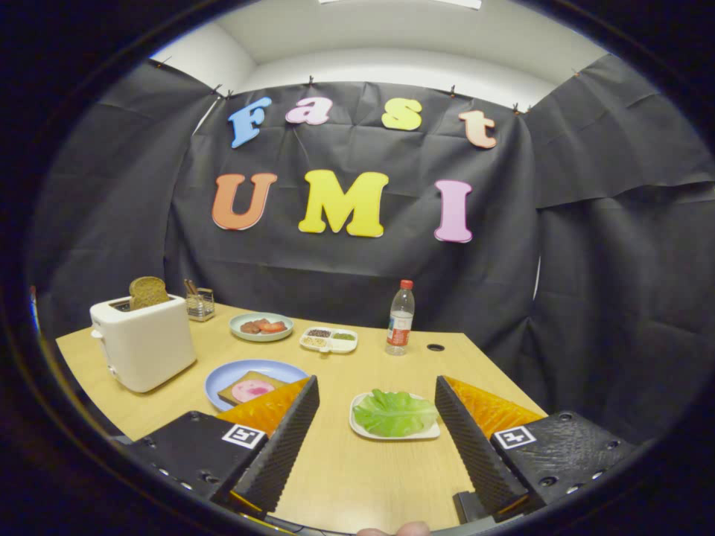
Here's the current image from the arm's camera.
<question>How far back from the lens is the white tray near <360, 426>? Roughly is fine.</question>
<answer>29cm</answer>
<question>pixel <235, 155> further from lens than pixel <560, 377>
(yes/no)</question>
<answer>yes</answer>
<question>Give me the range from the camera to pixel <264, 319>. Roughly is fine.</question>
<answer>74cm</answer>
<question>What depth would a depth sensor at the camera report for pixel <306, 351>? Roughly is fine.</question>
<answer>58cm</answer>
